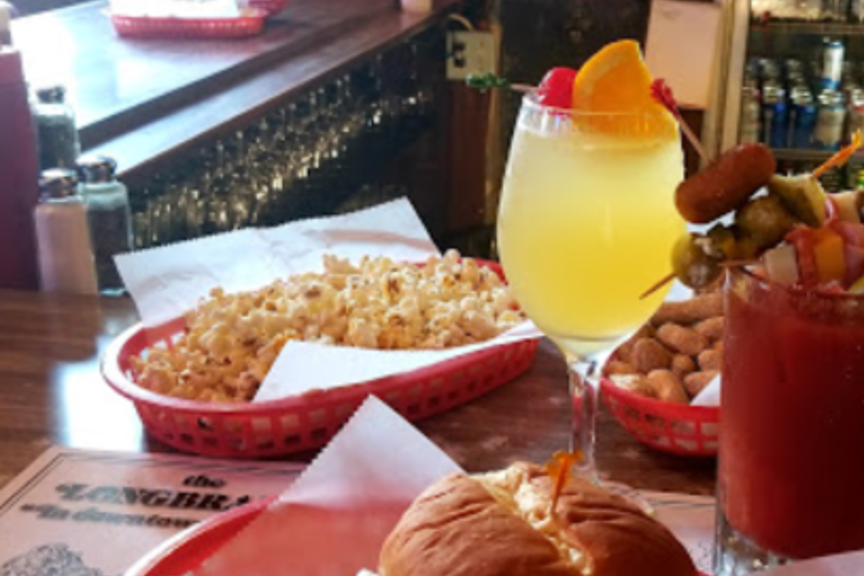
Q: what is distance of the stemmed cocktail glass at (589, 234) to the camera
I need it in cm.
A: 72.8cm
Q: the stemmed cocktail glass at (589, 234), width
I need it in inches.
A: 3.1in
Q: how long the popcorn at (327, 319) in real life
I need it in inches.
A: 7.6in
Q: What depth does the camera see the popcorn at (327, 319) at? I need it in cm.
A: 85.6cm
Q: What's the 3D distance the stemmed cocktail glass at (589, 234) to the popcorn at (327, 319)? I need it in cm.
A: 18.6cm
